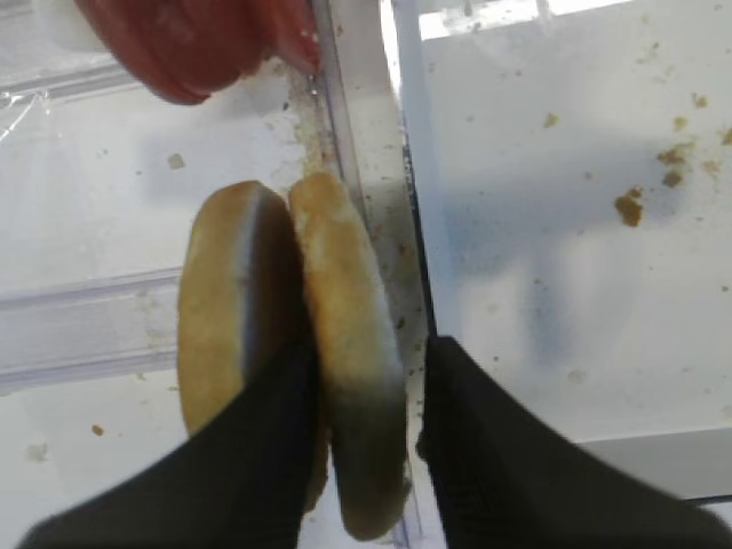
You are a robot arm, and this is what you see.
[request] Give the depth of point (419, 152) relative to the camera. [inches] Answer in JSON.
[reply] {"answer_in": 7.3}
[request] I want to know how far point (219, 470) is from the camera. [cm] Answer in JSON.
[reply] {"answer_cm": 6.9}
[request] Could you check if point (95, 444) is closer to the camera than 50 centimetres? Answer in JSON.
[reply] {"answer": true}
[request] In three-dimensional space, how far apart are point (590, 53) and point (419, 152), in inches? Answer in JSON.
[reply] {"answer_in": 2.4}
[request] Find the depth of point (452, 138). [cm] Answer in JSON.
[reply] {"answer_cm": 18.3}
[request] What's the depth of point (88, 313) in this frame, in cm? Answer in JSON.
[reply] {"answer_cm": 20.9}
